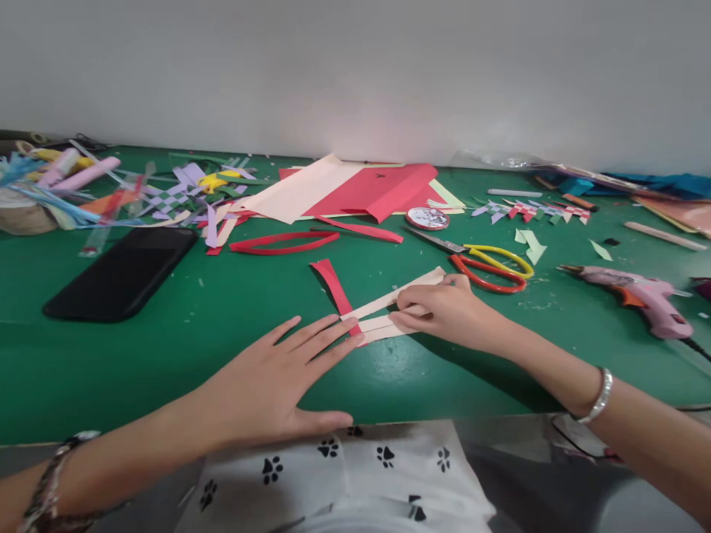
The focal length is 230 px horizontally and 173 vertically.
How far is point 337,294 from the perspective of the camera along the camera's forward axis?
267 mm

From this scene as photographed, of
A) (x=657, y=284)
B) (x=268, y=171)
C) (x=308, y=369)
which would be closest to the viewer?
(x=308, y=369)

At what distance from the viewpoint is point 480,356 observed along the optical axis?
9.09 inches

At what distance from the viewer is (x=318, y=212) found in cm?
38.1

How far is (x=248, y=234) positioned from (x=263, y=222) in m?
0.036

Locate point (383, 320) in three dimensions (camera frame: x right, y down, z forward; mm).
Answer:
(30, 78, 256)

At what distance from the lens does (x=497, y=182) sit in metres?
0.533

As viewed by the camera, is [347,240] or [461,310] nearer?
[461,310]

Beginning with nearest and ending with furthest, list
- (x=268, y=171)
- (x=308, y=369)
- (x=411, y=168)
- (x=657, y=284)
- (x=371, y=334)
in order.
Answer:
(x=308, y=369), (x=371, y=334), (x=657, y=284), (x=268, y=171), (x=411, y=168)

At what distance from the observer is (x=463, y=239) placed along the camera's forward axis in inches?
14.74

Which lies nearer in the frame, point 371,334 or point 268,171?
point 371,334

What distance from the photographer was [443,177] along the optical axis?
0.527 meters

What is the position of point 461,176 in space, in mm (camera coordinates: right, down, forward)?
(243, -274, 538)

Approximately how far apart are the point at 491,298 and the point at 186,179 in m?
0.516

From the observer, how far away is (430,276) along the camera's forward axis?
28.5cm

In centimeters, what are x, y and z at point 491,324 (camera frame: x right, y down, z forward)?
(11.5, 6.5, 19.9)

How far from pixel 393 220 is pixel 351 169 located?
0.729 feet

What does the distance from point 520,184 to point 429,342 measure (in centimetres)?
54.3

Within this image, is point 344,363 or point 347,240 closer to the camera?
point 344,363

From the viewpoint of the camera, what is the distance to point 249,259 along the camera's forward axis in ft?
0.990

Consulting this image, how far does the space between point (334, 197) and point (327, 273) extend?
8.48 inches

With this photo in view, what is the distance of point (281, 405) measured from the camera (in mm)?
175

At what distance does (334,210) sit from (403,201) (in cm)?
13.3
